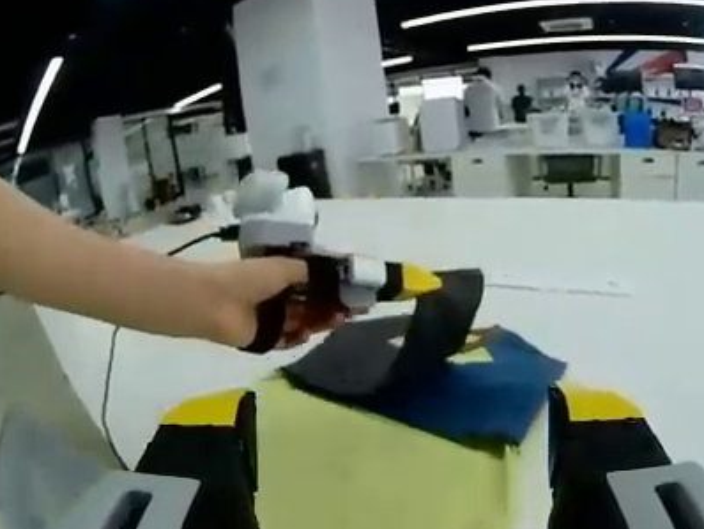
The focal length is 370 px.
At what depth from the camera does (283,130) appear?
321.1cm

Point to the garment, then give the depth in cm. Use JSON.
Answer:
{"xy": [372, 513], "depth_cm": 27.3}

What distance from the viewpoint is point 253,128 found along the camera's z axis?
3419 mm

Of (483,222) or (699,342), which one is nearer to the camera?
(699,342)

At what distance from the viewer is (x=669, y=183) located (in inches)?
64.48

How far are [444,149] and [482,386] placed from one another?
2.44 m

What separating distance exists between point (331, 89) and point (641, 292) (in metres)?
2.96

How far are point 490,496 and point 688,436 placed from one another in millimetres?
208

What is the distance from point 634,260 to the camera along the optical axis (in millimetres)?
563

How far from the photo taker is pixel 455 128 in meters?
2.47

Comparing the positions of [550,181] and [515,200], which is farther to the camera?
[550,181]

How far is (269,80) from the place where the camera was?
3.11 m

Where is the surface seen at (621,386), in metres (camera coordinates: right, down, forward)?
(0.293, 0.146, 0.323)

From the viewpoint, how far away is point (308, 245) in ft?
1.01

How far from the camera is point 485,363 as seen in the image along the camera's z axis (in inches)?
16.77

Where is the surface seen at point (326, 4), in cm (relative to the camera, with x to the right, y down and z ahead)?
(-29.8, -224.9, 270.7)

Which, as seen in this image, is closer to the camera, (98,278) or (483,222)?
(98,278)

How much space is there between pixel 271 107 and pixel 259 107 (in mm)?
170
